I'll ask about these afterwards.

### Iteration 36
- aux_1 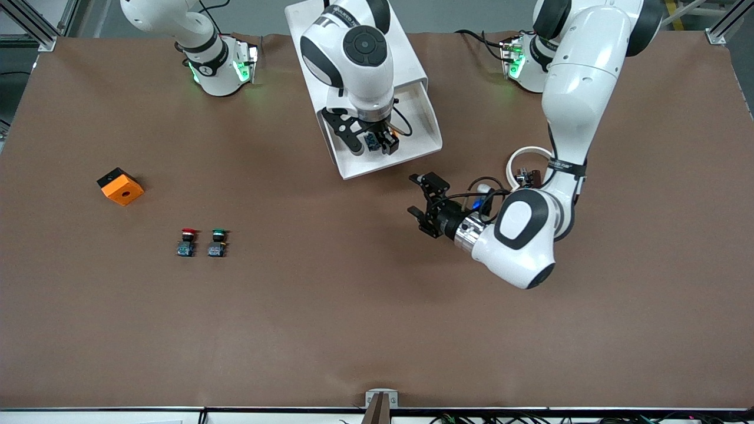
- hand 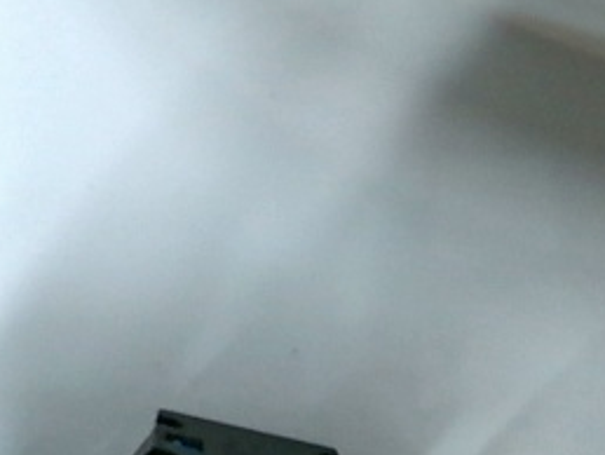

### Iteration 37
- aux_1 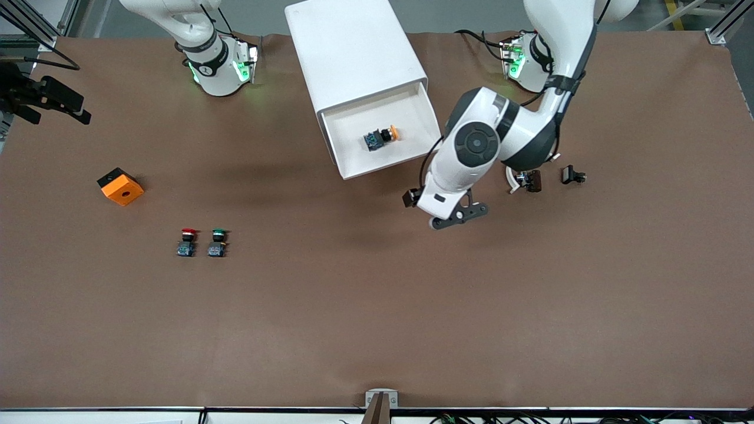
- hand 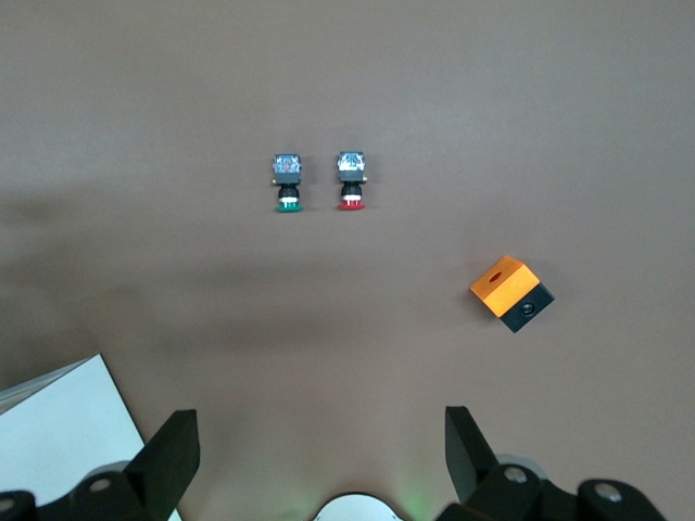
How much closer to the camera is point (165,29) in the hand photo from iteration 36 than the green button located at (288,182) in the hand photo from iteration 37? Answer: 42.8 cm
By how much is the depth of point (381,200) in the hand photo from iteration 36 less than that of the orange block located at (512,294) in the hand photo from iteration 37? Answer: 37.8 cm
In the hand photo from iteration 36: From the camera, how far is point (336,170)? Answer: 17.0 cm
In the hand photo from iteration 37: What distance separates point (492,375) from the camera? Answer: 65.5 cm
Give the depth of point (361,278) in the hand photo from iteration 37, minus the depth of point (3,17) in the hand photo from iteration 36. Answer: 48.5 cm
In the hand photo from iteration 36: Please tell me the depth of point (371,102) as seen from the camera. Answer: 16.9 cm
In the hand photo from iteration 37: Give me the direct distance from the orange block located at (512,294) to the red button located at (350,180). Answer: 26.5 cm
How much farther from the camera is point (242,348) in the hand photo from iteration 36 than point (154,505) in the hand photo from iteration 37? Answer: 5.4 cm
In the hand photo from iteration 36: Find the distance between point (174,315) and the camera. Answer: 16.8 cm
